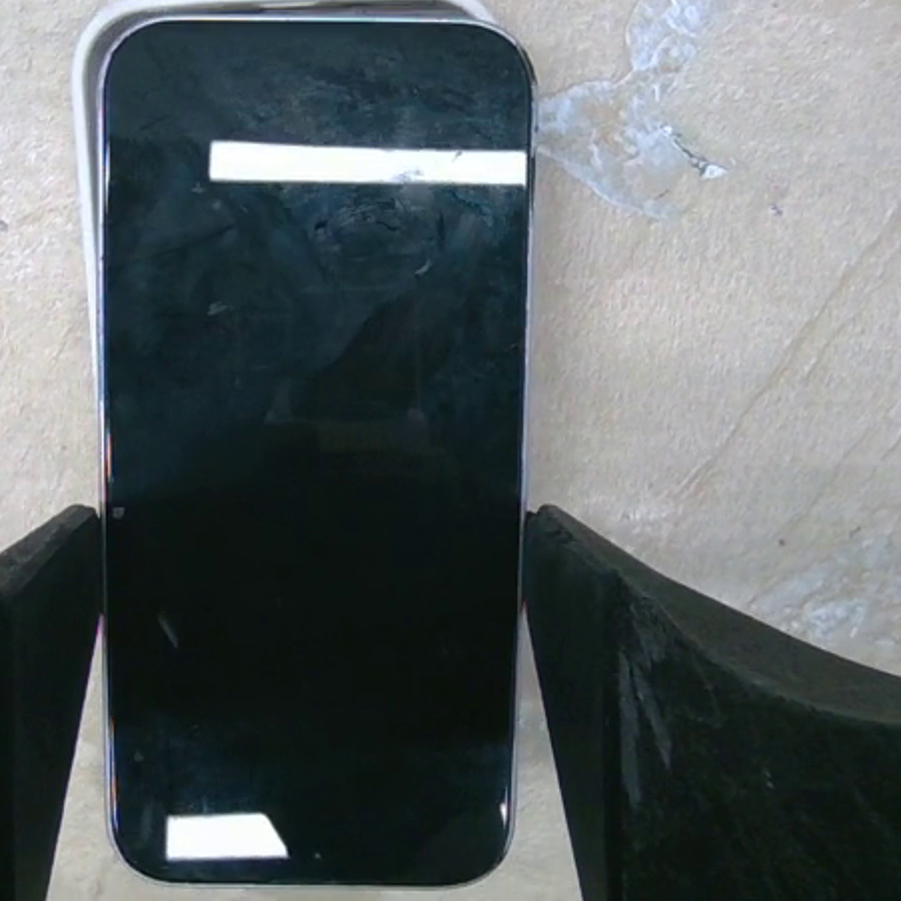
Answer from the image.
fingertips to the phone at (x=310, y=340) = 32 millimetres.
